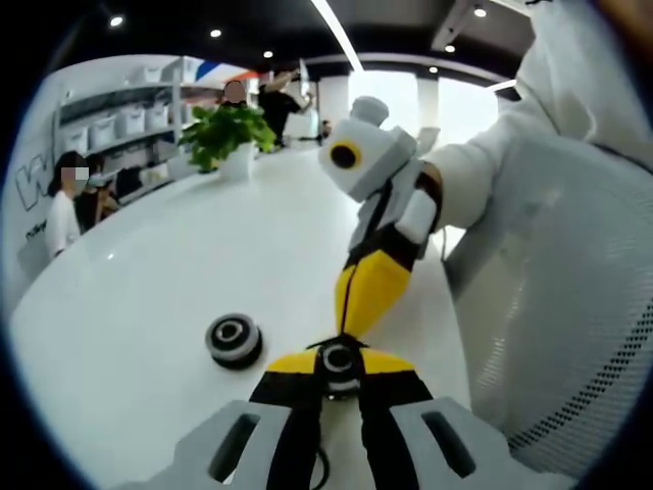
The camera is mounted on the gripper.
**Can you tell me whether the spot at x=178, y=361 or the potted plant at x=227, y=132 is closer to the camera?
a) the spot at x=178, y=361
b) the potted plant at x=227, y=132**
a) the spot at x=178, y=361

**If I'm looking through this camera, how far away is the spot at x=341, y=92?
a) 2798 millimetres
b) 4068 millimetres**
b) 4068 millimetres

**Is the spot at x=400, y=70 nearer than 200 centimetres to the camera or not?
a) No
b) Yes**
a) No

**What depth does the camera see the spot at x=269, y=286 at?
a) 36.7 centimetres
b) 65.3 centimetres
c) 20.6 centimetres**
c) 20.6 centimetres

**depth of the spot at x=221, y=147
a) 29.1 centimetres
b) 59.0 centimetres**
b) 59.0 centimetres

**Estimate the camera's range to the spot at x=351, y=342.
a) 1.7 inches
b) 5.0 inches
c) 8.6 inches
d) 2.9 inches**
b) 5.0 inches

